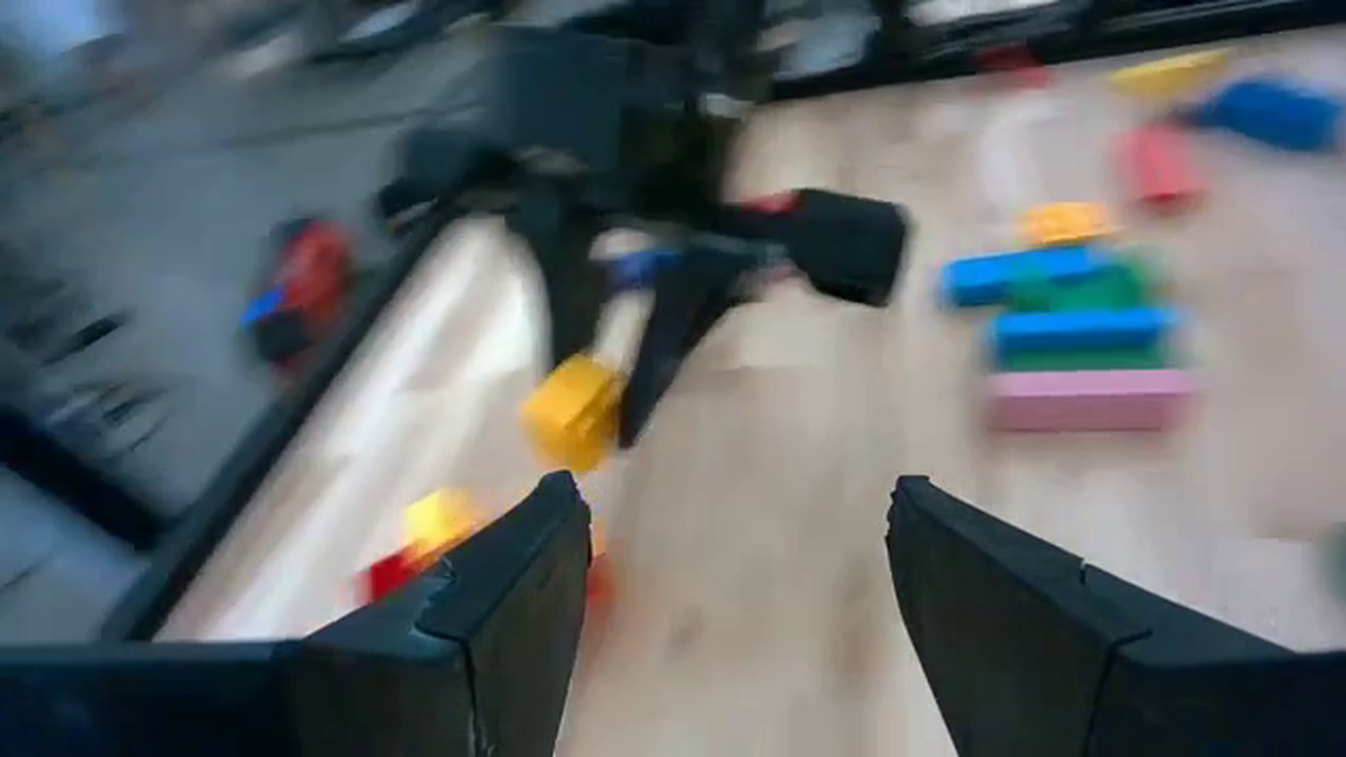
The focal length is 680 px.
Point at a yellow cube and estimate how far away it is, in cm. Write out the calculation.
Pixel: (442, 518)
Opposite edges: (407, 543), (470, 501)
Apparent size = sqrt((470 - 407)**2 + (543 - 501)**2) = 76 px
True size ~ 3.3 cm
Depth = focal length * true size / apparent size = 680 * 3.3 / 76 = 29.5 cm
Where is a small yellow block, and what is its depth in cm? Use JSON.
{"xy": [1157, 80], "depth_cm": 47.3}
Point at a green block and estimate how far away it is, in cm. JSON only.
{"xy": [1128, 358], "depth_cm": 30.8}
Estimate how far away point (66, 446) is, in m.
0.965
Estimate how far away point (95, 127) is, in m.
4.190
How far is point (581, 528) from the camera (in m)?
0.093
